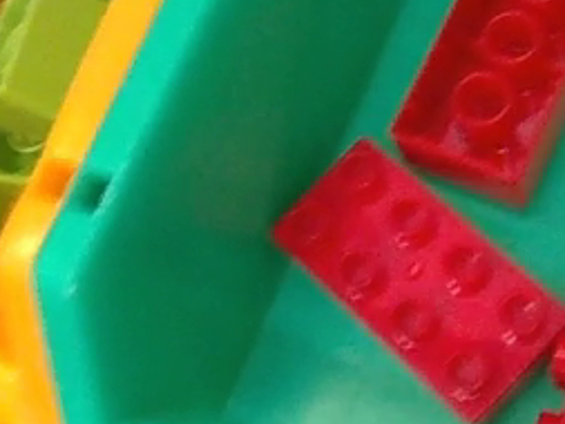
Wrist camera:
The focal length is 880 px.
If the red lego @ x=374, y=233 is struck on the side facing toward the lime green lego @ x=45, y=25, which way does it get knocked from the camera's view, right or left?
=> right
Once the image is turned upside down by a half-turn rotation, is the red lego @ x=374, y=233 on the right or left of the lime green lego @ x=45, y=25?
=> left
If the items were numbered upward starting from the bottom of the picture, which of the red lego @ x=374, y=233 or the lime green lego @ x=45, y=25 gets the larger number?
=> the lime green lego
